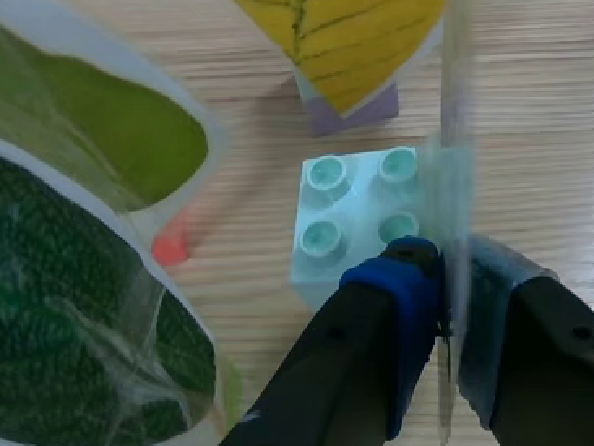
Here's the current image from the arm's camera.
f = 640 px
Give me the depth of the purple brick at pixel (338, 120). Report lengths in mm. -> 219 millimeters
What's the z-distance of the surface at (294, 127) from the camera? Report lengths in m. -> 0.231 meters
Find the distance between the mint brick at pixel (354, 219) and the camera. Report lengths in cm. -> 16.3 centimeters
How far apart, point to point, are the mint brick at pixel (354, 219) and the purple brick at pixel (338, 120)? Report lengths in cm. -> 6.5 centimeters
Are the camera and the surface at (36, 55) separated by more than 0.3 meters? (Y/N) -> N
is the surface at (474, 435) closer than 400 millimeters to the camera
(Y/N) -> Y
